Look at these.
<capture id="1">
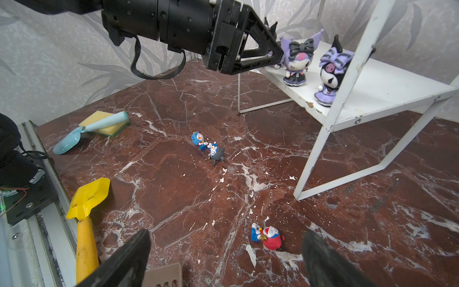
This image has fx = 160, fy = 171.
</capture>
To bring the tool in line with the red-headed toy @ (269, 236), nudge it right.
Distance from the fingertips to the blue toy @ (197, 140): 30.7 centimeters.
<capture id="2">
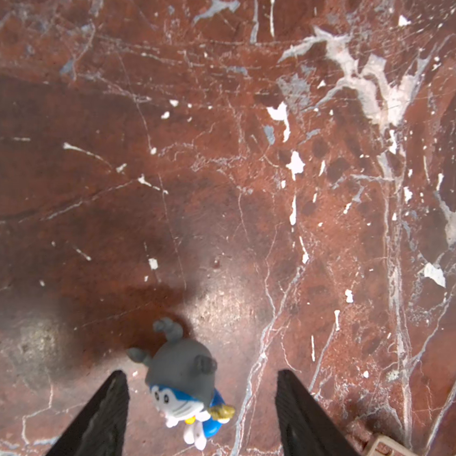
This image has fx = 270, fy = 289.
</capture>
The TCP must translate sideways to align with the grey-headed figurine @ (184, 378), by 0.6 centimeters left.
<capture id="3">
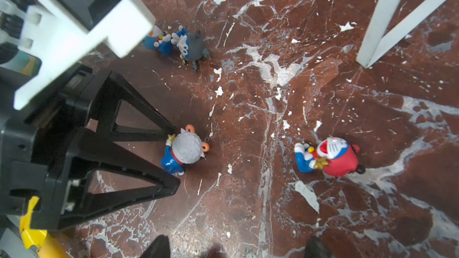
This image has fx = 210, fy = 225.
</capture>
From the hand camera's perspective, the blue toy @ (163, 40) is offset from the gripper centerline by 6.1 centimeters up.
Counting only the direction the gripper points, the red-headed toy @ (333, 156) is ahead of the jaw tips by 6.7 centimeters.
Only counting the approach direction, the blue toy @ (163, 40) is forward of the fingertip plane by 21.0 centimeters.
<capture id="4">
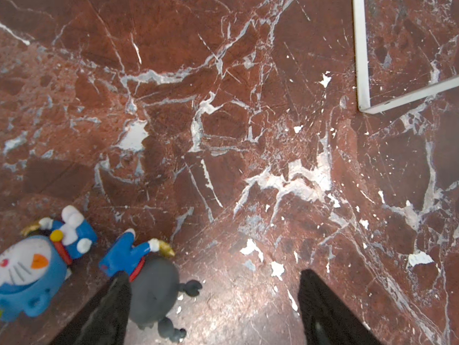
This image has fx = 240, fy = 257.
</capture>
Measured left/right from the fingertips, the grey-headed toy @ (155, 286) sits 2.8 centimeters left.
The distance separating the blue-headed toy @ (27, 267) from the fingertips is 7.9 centimeters.
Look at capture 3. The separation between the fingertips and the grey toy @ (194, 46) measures 19.7 centimeters.
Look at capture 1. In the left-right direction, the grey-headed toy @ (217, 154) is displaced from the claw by 1.1 centimeters left.
